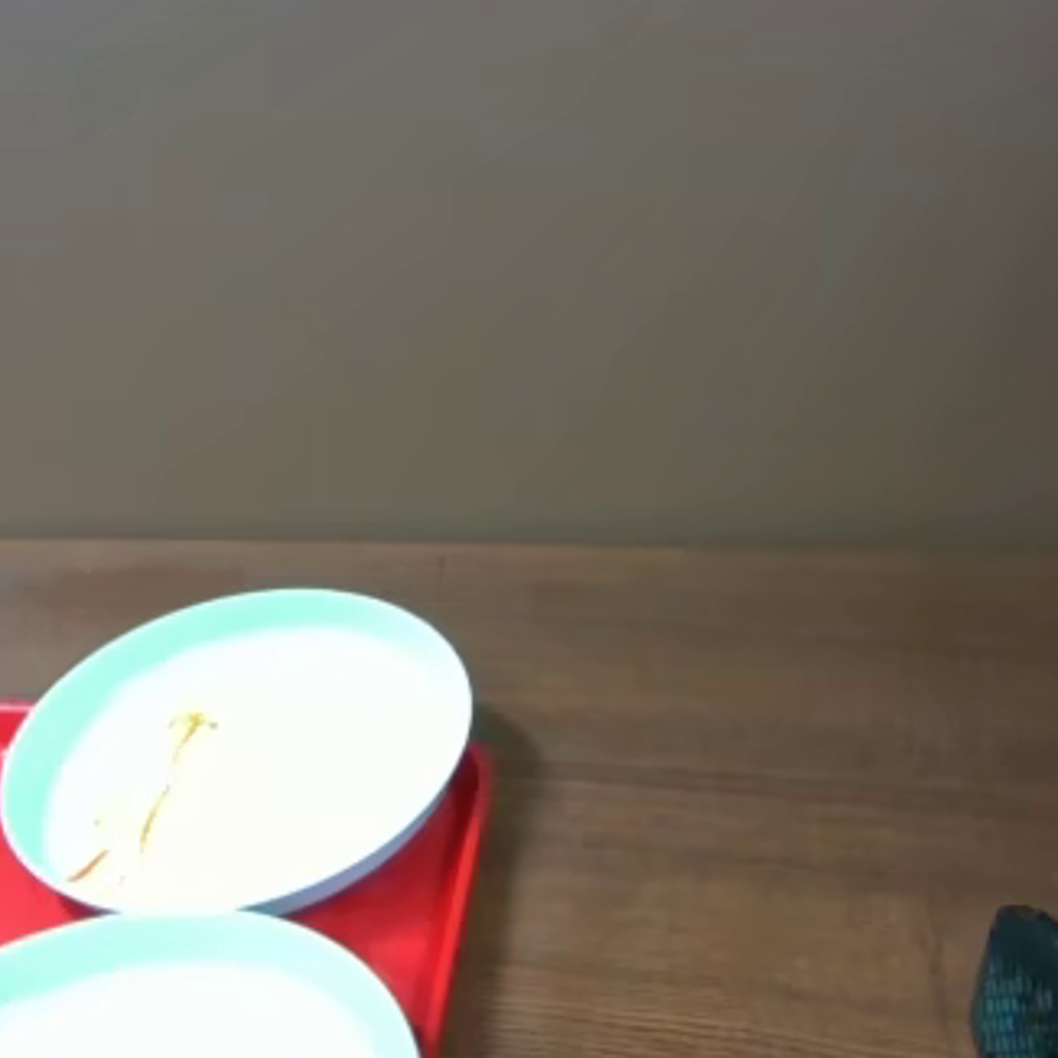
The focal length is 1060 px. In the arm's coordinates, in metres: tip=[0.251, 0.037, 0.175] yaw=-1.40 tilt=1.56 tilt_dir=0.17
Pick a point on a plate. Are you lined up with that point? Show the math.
Plate: pixel (236, 753)
Spot straight below the gripper: below the image
Gap right in the image ≈ -0.108 m
Gap up in the image ≈ 0.287 m
Image right, in the arm's axes = (cos(yaw), sin(yaw)) = (cos(-1.40), sin(-1.40)) = (0.170, -0.985)
Image up, in the arm's axes = (-sin(yaw), cos(yaw)) = (0.985, 0.170)
Move = gap right * image right + gap up * image up = -0.108 * (0.170, -0.985) + 0.287 * (0.985, 0.170) = (0.264, 0.155) m
Goal = tip + move = (0.251, 0.037) + (0.264, 0.155) = (0.515, 0.192) m
Length of the move = sqrt(0.264^2 + 0.155^2) = 0.306 m
Lined up (within 0.02 m)? 0.306 >= 0.02, so no
